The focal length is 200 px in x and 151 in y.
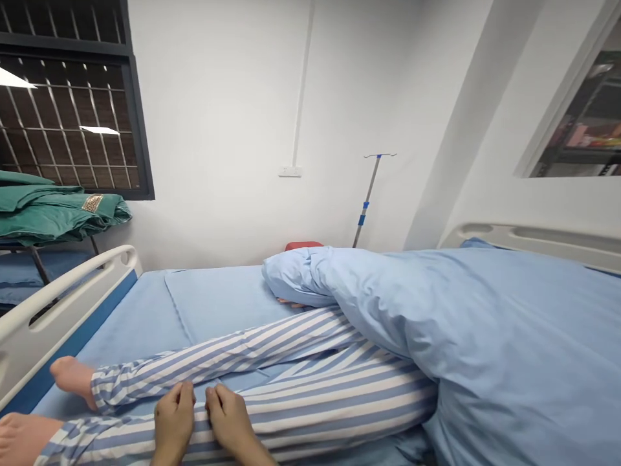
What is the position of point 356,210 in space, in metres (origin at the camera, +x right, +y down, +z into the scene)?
(0.325, -0.227, 1.753)

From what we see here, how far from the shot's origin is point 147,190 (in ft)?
3.719

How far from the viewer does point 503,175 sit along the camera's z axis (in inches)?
64.43

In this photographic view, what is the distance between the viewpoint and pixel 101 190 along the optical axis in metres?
1.095

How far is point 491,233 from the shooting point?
1679mm

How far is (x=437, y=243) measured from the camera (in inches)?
76.03

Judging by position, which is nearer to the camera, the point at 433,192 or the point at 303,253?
the point at 303,253

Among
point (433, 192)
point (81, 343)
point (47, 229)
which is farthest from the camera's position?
point (433, 192)

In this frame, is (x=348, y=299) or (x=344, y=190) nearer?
(x=348, y=299)

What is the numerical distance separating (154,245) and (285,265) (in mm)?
1347

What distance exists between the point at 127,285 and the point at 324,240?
1667 millimetres

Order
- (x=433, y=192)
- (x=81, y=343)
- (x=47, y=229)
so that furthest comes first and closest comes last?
(x=433, y=192) → (x=47, y=229) → (x=81, y=343)

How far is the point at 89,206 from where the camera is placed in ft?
2.504

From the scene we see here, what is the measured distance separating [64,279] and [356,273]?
2.695 ft

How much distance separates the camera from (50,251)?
963 mm

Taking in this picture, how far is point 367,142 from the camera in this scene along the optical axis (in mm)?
1453

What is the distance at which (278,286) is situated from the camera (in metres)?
0.813

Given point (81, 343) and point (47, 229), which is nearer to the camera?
point (81, 343)

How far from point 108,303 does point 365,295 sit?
34.86 inches

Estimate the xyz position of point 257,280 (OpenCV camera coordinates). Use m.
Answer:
(-0.261, 0.315, 0.980)

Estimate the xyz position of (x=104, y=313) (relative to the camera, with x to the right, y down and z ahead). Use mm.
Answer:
(-729, 396, 539)

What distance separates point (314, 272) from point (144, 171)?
1.342m

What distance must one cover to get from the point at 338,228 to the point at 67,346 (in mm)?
1820
